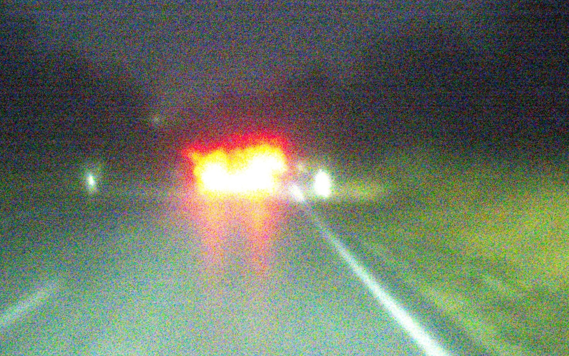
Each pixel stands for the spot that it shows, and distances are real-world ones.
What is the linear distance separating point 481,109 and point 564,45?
1605 cm

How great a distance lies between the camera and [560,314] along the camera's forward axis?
13.8m

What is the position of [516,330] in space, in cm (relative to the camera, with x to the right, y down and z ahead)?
(212, 138, 1242)

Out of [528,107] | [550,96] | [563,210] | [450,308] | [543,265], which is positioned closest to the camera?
[450,308]

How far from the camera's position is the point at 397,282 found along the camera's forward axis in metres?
16.9

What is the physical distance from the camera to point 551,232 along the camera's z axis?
76.2 feet

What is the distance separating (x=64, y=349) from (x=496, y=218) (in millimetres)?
18450

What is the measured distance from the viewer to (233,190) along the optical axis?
4019cm

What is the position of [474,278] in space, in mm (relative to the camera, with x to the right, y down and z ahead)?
(2496, 1317, 17840)

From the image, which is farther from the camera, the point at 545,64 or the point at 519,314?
the point at 545,64

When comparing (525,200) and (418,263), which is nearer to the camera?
(418,263)

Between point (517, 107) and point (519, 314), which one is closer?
point (519, 314)

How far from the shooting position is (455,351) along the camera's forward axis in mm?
10845

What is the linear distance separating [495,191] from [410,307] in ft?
59.6

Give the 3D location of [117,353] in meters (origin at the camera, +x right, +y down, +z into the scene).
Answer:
(-1.26, 1.32, 10.25)

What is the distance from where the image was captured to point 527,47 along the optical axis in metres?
32.7

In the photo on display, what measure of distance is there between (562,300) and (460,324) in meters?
3.02

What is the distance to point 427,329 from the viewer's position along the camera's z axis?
12.1 metres

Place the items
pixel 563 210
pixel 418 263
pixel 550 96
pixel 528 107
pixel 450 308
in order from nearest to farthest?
1. pixel 450 308
2. pixel 418 263
3. pixel 563 210
4. pixel 550 96
5. pixel 528 107

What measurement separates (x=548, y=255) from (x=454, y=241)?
555 cm

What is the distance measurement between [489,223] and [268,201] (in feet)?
44.5

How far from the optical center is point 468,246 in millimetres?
24968

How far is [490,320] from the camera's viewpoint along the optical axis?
12.7 metres
